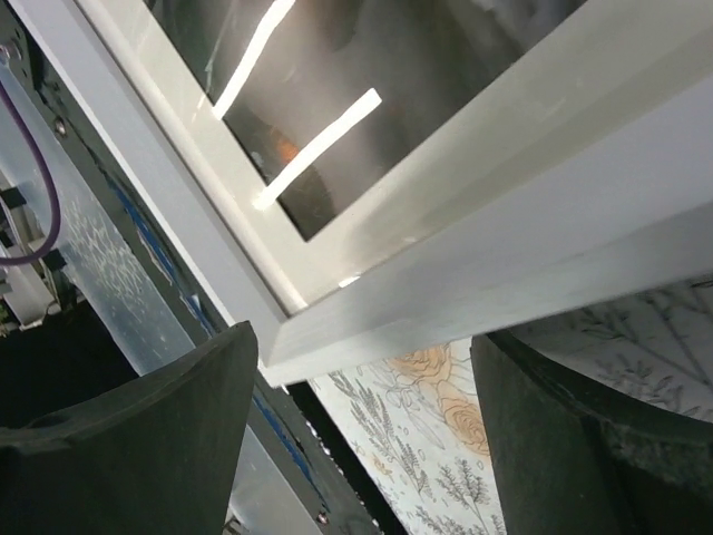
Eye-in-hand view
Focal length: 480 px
1. Distance of point (61, 326) from the lens? Reply in plain English.
It's roughly 1.031 metres from the lens.
2. What's the z-distance of point (442, 371) from the camera? Reply in plain English.
Point (442, 371) sits about 0.177 metres away.
3. point (320, 36) further than 0.06 metres from cam
(Y/N)
Y
